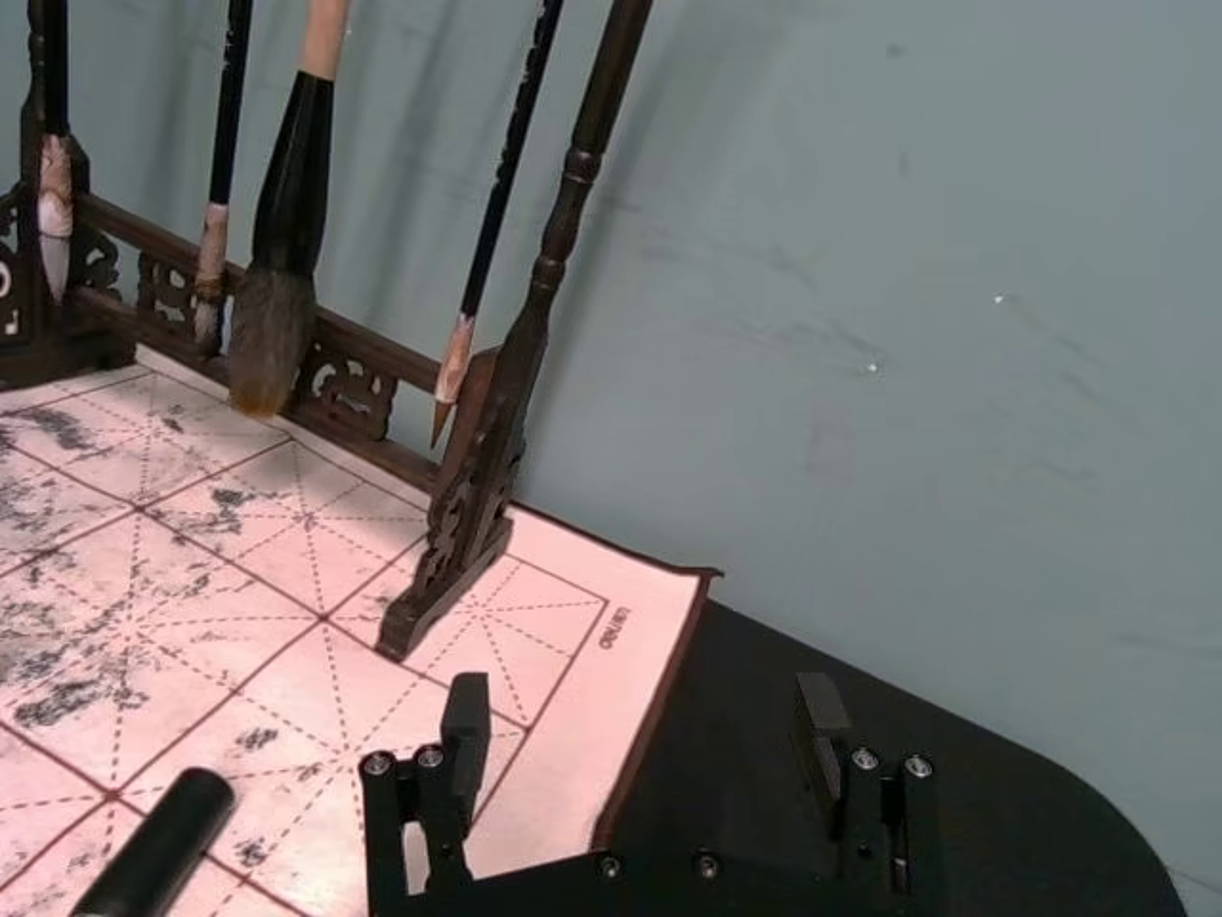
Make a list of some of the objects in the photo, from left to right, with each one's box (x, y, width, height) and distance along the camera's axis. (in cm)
- white calligraphy practice mat: [0, 348, 708, 569]; 30.4 cm
- wooden brush stand: [0, 0, 651, 661]; 32.8 cm
- calligraphy brush: [38, 0, 36, 304]; 32.8 cm
- black cylindrical stick: [44, 0, 25, 138]; 29.9 cm
- black cylindrical stick: [71, 768, 164, 149]; 19.8 cm
- calligraphy brush: [193, 0, 59, 357]; 32.1 cm
- black cylindrical stick: [210, 0, 42, 204]; 29.1 cm
- calligraphy brush: [227, 0, 121, 416]; 29.2 cm

